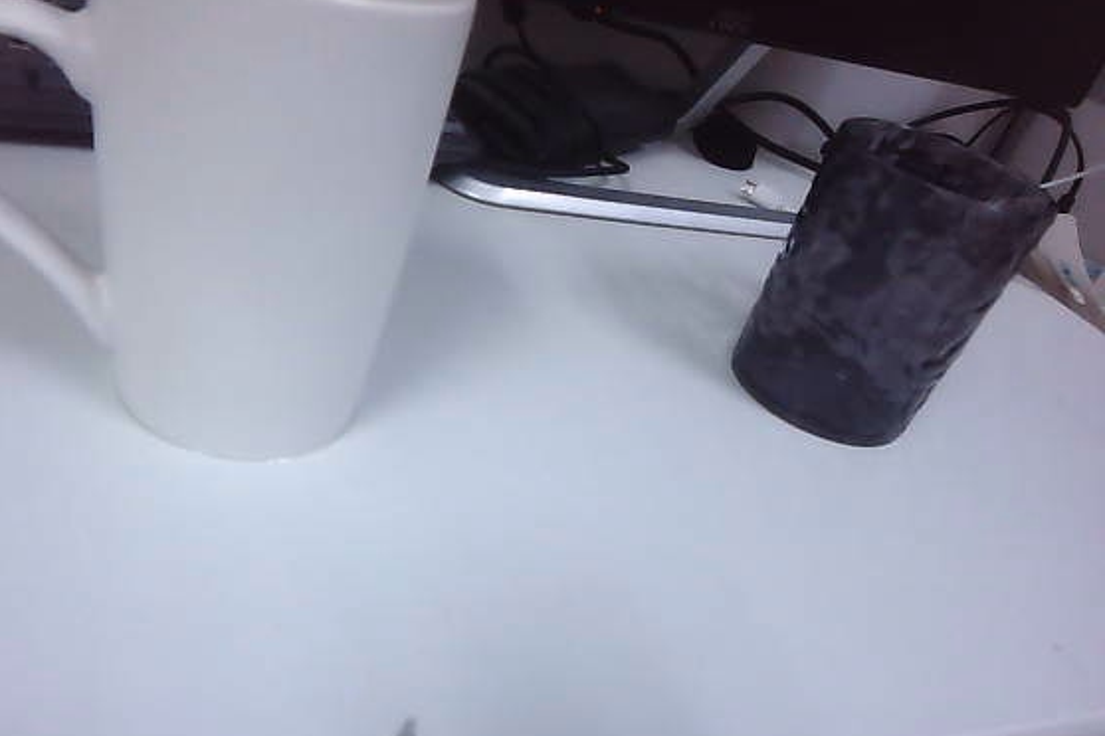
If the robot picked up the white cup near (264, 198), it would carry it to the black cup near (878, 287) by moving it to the right in the frame.
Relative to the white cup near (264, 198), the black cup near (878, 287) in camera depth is farther.
